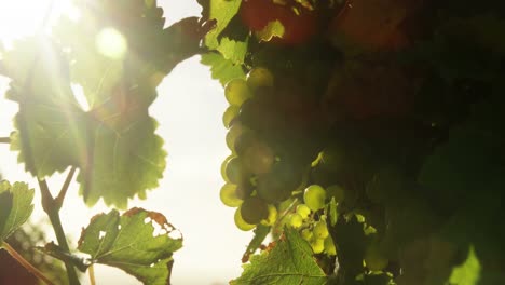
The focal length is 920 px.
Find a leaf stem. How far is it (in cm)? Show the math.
Pixel: (65, 188)
Edges: (56, 206), (74, 166)
Apparent span = √((74 - 56)² + (206 - 166)²) = 44 px
Actual span ≈ 2.7 cm
Distance = focal length × actual span / apparent span = 920 × 2.7 / 44 = 56.5 cm
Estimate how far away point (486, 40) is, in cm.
46.4
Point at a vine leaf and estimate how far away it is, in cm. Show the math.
Pixel: (221, 67)
Edges: (202, 56), (244, 77)
Apparent span = √((244 - 202)² + (77 - 56)²) = 47 px
Actual span ≈ 3.6 cm
Distance = focal length × actual span / apparent span = 920 × 3.6 / 47 = 70.5 cm
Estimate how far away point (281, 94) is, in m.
0.539
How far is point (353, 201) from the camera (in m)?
0.552
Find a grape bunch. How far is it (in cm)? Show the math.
Pixel: (265, 145)
Edges: (250, 229), (270, 71)
Apparent span = √((270 - 250)² + (229 - 71)²) = 159 px
Actual span ≈ 9.4 cm
Distance = focal length × actual span / apparent span = 920 × 9.4 / 159 = 54.4 cm
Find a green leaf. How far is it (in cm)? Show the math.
Pixel: (44, 108)
Edges: (31, 38), (55, 171)
Apparent span = √((55 - 31)² + (171 - 38)²) = 135 px
Actual span ≈ 9.4 cm
Distance = focal length × actual span / apparent span = 920 × 9.4 / 135 = 64.1 cm
